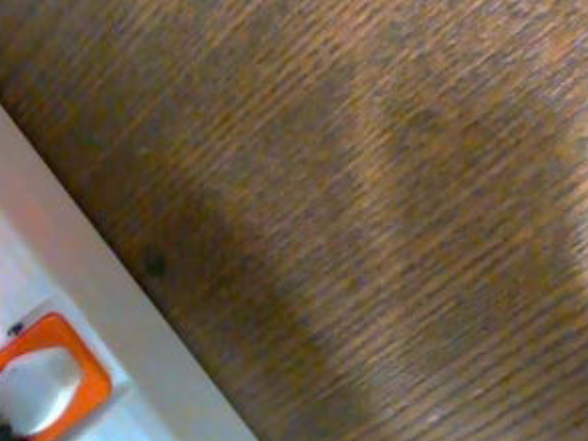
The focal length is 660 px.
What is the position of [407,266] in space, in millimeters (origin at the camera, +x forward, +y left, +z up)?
(108, -19, -7)

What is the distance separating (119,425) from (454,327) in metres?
0.055

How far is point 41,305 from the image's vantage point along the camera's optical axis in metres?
0.102

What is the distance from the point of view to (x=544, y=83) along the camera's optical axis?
0.096m

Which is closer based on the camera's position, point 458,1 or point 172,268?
point 458,1

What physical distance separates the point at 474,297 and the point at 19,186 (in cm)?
7.7

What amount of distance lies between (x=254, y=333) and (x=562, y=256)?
0.054m

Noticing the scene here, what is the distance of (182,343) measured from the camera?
0.402ft

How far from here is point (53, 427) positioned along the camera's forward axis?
4.04 inches

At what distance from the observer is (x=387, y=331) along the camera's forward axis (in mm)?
111

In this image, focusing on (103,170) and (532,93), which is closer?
(532,93)

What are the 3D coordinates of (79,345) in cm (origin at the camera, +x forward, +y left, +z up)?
(10.2, 3.3, -1.9)

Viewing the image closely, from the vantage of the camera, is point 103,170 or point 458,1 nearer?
point 458,1

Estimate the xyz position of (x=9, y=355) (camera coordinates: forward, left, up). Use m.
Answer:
(0.102, 0.044, -0.021)

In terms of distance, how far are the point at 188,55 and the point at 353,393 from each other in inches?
2.56

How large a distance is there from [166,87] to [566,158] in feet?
0.220

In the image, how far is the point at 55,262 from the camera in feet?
0.341

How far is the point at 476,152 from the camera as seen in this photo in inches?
3.97

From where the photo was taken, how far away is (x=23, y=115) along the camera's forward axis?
0.123 metres

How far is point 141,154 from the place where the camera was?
0.385 feet

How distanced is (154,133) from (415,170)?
1.83 inches
